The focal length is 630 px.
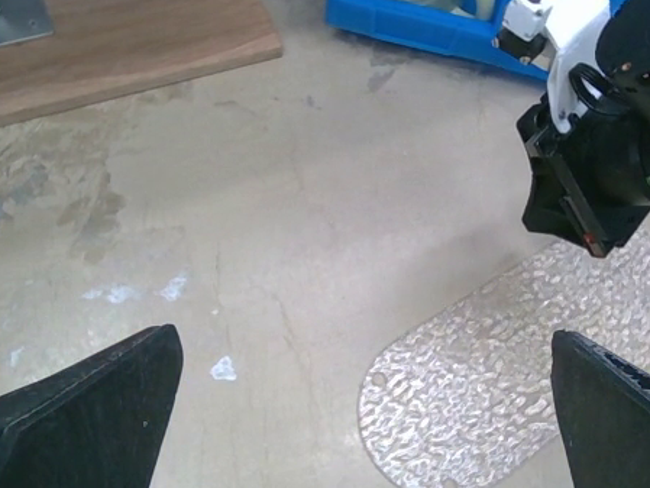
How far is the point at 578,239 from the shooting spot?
0.41 meters

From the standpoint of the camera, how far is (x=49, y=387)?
0.11 meters

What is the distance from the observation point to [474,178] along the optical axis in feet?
1.67

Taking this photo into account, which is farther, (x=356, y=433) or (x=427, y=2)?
(x=427, y=2)

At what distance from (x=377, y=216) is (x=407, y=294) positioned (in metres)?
0.07

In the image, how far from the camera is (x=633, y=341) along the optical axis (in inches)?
18.01

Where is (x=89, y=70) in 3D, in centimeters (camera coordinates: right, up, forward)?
(-18.6, 13.9, 51.9)

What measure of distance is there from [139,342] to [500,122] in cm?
46.3

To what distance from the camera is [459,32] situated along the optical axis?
19.99 inches

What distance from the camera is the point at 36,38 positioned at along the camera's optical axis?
20.72 inches

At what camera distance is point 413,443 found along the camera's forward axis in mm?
420

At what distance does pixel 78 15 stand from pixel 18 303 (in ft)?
0.82

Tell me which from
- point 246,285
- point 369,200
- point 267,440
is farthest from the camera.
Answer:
point 369,200

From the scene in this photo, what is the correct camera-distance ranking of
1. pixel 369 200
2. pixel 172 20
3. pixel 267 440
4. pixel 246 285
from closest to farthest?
pixel 267 440 → pixel 246 285 → pixel 369 200 → pixel 172 20

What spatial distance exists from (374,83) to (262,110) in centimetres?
10.0

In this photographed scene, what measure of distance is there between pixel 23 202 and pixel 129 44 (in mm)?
155

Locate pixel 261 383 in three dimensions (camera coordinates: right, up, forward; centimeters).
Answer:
(-4.2, -9.4, 43.3)

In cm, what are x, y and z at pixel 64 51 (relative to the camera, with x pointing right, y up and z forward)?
(-20.7, 15.5, 52.5)

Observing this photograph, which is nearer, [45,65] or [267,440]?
[267,440]

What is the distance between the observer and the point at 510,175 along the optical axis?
1.676ft

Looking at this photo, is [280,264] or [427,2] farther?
[427,2]

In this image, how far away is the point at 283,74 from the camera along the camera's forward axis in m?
0.54

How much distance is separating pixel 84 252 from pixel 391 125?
0.845ft
